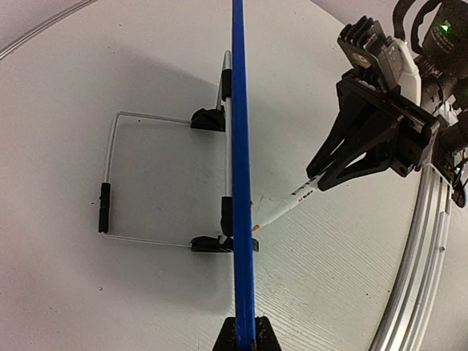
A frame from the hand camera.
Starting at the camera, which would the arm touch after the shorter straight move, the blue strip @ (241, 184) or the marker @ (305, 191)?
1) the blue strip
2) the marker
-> 1) the blue strip
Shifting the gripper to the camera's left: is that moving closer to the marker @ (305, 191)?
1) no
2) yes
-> 1) no
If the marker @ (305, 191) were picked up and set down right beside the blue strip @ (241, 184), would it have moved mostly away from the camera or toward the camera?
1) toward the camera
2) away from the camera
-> 1) toward the camera
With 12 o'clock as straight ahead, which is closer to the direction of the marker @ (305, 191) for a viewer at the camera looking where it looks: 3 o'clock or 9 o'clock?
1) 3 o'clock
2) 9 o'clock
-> 1) 3 o'clock
